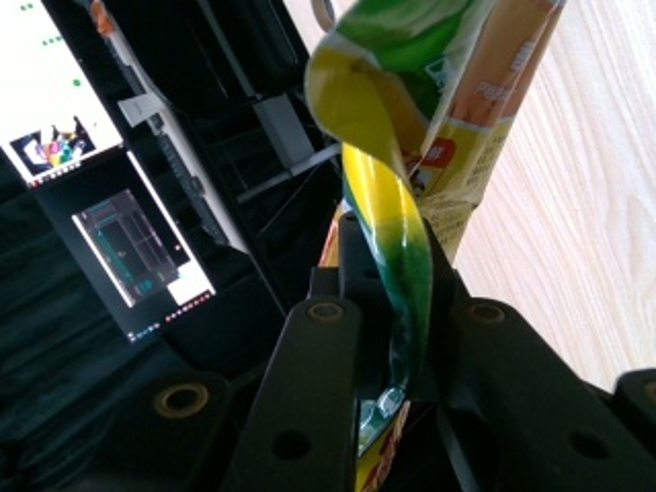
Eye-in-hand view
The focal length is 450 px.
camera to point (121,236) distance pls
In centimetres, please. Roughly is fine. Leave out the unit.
169
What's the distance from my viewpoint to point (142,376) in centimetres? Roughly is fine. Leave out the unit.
205
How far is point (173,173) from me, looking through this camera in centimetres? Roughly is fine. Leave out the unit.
176
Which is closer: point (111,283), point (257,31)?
point (257,31)
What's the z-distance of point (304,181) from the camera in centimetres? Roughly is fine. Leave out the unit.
208
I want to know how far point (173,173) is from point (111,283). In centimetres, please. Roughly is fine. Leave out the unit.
48
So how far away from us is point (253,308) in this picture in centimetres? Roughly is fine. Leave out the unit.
188
